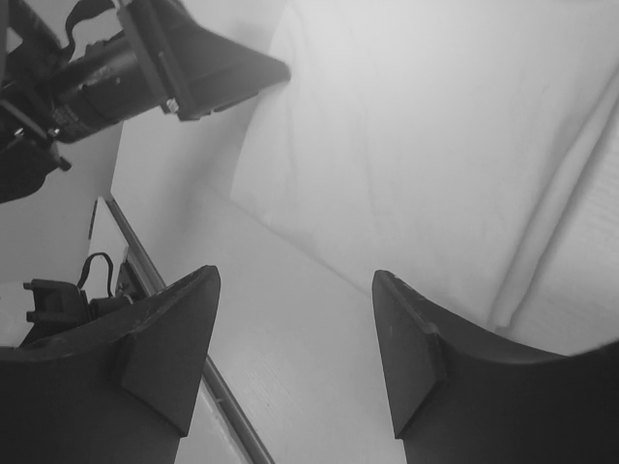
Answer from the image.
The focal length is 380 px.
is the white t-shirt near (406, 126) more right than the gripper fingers Yes.
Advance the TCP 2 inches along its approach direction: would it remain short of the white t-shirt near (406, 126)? Yes.
